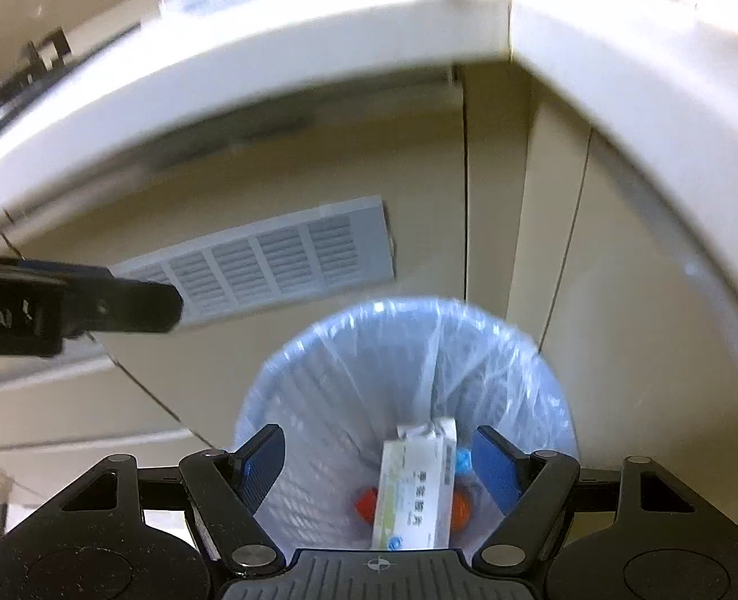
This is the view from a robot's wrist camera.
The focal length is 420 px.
lens-to-point (332, 426) distance (meters) = 0.354
camera-to-point (370, 241) distance (meters) = 0.294
closest to lens, the box or point (50, 253) = point (50, 253)
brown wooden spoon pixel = Not in frame
can see the bin = Yes
